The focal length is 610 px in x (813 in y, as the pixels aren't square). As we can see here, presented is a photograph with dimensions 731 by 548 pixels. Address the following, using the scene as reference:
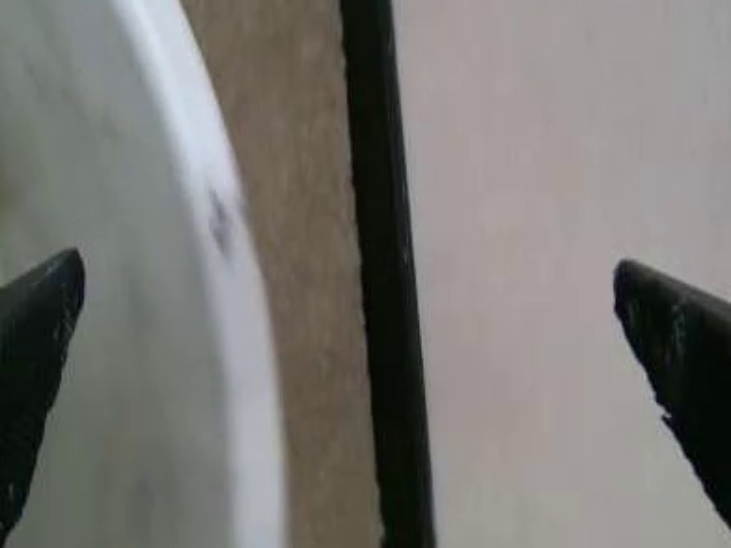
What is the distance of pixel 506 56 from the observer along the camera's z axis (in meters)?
0.335

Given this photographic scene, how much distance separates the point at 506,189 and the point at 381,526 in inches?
8.16

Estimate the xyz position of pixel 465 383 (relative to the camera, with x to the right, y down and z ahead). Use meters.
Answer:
(0.059, 0.050, 0.382)

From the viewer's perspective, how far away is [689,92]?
26.5cm

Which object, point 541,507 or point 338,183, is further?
point 338,183

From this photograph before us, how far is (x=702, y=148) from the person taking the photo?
0.863 feet

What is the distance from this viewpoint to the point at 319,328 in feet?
1.393

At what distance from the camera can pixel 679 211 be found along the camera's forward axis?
27.2 cm

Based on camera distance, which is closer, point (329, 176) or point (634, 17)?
point (634, 17)

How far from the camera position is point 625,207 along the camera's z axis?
29.1 centimetres

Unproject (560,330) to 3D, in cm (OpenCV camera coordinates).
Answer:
(9.6, 2.2, 32.4)

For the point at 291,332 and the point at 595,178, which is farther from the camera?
the point at 291,332

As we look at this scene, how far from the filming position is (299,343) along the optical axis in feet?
1.366

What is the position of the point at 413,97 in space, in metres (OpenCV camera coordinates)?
(0.029, -0.085, 0.397)

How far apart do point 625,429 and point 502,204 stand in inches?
4.12

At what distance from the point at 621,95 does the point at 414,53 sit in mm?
141

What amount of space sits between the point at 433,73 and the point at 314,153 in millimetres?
94

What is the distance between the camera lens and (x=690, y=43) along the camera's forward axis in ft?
0.860

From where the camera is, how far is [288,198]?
0.413 m

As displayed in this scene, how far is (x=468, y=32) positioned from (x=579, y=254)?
0.374 feet
